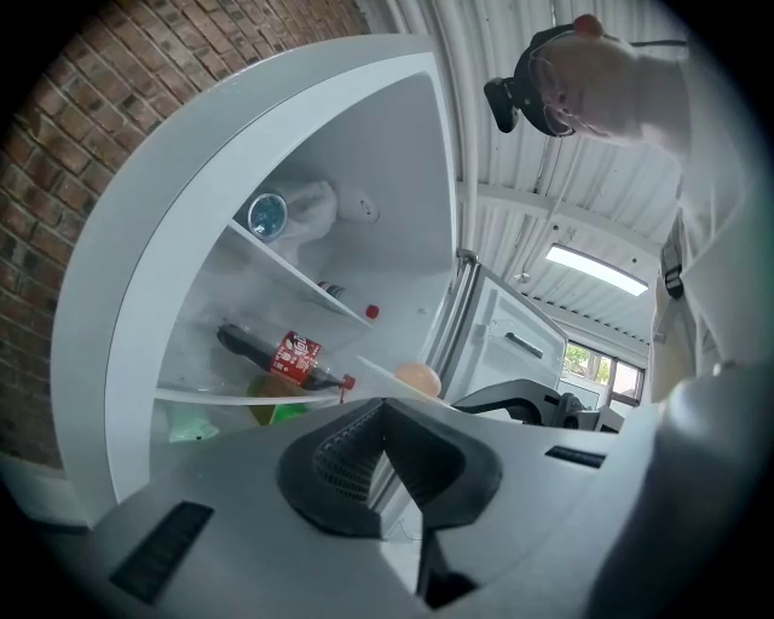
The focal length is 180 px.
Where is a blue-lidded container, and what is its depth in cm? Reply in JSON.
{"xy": [270, 215], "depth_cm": 19.7}
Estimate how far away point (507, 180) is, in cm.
129.1
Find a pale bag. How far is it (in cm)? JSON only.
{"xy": [316, 207], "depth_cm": 30.6}
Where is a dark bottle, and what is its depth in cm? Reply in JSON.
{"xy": [281, 360], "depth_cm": 32.3}
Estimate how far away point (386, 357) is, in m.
0.44
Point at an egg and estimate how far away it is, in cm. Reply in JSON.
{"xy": [416, 380], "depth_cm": 18.8}
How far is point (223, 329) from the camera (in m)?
0.31
